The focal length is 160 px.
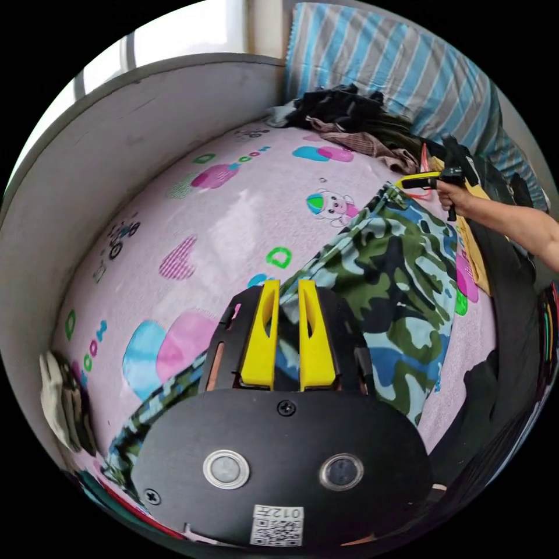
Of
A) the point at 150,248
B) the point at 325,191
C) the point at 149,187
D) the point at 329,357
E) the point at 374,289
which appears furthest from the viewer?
the point at 149,187

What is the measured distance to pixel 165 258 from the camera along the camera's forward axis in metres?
0.29

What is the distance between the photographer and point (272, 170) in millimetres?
414

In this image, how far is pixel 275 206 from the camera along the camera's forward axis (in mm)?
346

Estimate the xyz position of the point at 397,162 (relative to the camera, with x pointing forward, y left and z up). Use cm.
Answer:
(41.1, -43.3, 45.3)

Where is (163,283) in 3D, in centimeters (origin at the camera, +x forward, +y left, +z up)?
(27.2, 23.1, 0.2)

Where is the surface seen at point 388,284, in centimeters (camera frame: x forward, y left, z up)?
(25.3, -19.0, -0.1)

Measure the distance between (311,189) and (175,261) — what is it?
0.36m

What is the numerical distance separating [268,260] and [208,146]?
71.1cm

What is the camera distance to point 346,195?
365 millimetres

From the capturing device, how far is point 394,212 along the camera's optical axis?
33.0 centimetres

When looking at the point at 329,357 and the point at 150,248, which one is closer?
the point at 329,357

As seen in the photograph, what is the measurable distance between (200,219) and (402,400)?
1.704ft

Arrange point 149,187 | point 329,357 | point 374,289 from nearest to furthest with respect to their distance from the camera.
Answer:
point 329,357 → point 374,289 → point 149,187

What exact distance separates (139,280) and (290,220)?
1.163 ft

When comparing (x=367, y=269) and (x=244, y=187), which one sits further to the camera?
(x=244, y=187)

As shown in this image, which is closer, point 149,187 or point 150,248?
point 150,248

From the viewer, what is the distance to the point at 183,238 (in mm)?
315

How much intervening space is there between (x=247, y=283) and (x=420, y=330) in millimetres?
310

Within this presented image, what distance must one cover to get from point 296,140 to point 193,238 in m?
0.62

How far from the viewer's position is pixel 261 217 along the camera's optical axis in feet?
1.09

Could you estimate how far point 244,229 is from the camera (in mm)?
319

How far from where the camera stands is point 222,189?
1.251 ft
